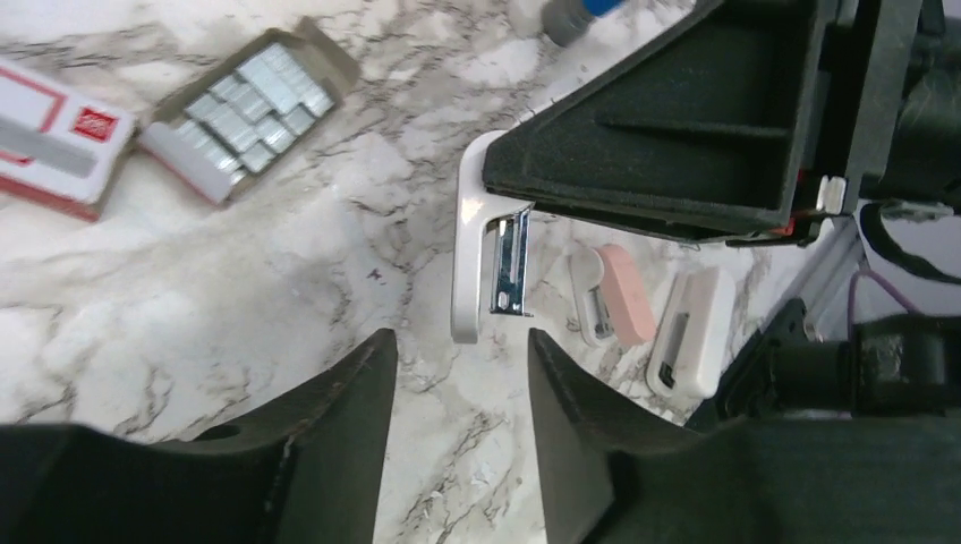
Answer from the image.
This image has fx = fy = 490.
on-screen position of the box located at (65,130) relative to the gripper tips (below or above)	Above.
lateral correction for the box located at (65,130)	Left by 13 centimetres.
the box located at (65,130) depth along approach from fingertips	6 centimetres.
